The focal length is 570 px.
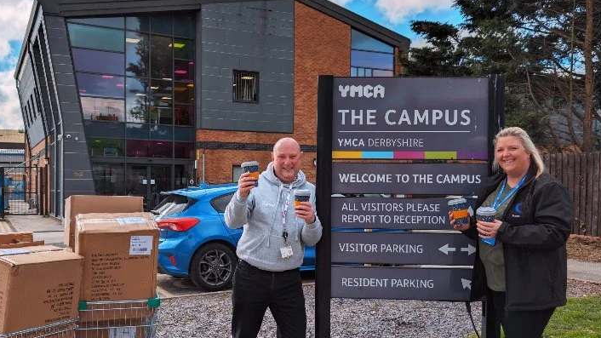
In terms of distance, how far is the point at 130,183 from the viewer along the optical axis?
2501 centimetres

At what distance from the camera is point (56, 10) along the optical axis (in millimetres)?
23153

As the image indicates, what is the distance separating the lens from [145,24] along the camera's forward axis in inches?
1001

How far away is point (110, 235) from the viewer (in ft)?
10.8

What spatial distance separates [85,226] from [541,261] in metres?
2.67

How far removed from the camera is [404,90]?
408 cm

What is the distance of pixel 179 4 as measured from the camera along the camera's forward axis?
25.8m

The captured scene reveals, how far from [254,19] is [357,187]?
80.3ft

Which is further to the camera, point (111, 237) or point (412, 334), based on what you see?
point (412, 334)

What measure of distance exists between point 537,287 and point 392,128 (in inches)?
56.8

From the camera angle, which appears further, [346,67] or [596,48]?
[346,67]

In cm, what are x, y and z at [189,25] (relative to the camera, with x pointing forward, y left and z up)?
(2651, 521, 672)

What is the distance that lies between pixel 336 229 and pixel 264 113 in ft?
78.3

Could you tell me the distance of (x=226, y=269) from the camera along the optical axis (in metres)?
8.65

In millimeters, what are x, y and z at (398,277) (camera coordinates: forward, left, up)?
(4072, -702, -776)

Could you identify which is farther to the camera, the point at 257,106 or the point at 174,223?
the point at 257,106

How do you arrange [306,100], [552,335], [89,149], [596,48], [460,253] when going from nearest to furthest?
[460,253] < [552,335] < [596,48] < [89,149] < [306,100]

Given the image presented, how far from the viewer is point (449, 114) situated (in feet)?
13.4

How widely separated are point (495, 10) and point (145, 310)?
68.6 ft

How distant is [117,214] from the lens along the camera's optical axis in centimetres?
375

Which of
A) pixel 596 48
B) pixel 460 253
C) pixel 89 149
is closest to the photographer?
pixel 460 253

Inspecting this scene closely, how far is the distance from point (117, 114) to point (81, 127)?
1.78m

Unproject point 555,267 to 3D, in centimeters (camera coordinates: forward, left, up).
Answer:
(332, -146, -57)
